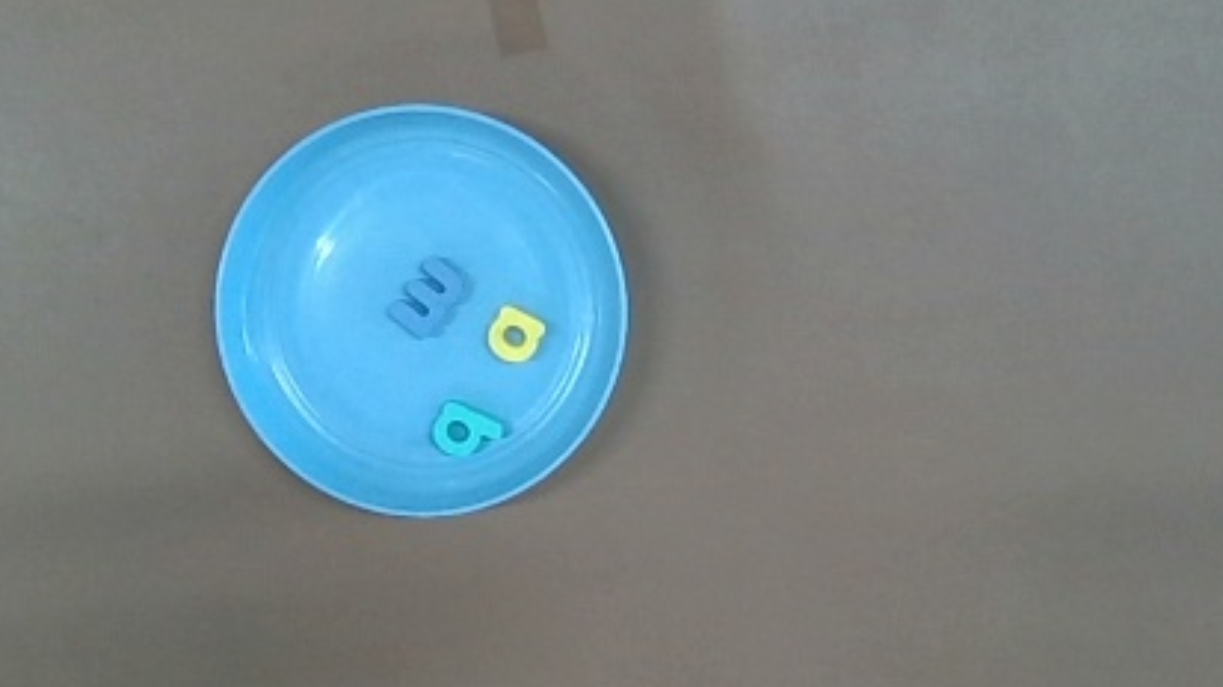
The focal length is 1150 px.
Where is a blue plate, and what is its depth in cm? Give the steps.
Location: (419, 270)
Endpoints: (217, 310), (626, 310)
Apparent size = 626 − 217 = 409 px
True size ≈ 19.6 cm
Distance = focal length × true size ÷ apparent size = 1150 × 19.6 ÷ 409 = 55.1 cm
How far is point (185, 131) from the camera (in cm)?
56.7
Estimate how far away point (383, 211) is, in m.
0.561
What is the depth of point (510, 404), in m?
0.566
